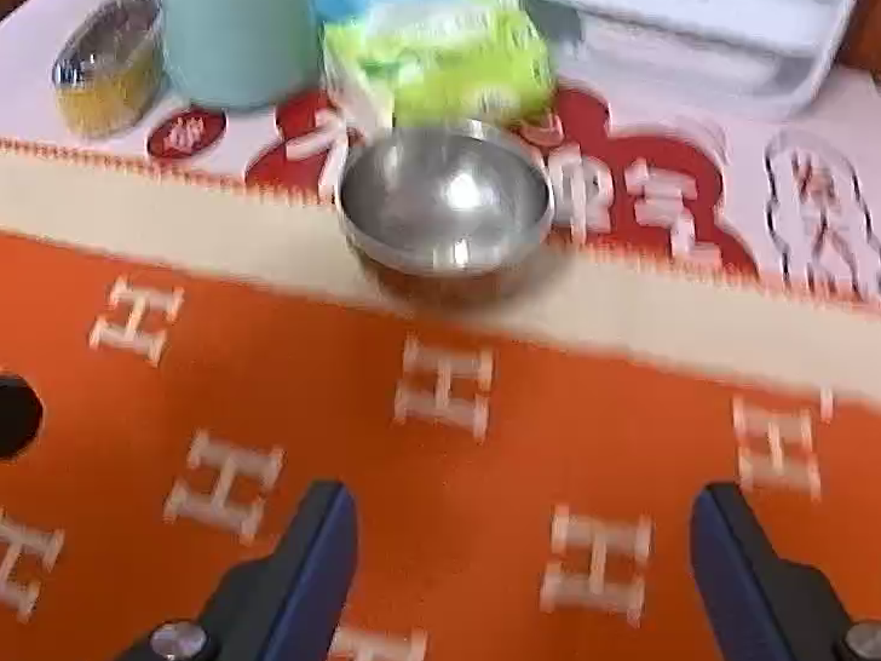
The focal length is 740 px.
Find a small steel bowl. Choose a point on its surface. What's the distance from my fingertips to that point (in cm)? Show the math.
Where the fingertips would meet: at (529, 506), depth ≈ 12.9 cm
Small steel bowl: at (444, 202), depth ≈ 39.5 cm
Forward = object depth − fingertip depth = 39.5 − 12.9 = 26.6 cm
Right of the fingertips ≈ -4.4 cm
Down from the fingertips ≈ -9.1 cm
Straight-line distance = √(forward² + right² + down²) = √(26.6² + (-4.4)² + (-9.1)²) = 28.5 cm
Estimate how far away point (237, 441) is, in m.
0.33
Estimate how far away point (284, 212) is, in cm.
42.6
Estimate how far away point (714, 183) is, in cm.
49.4
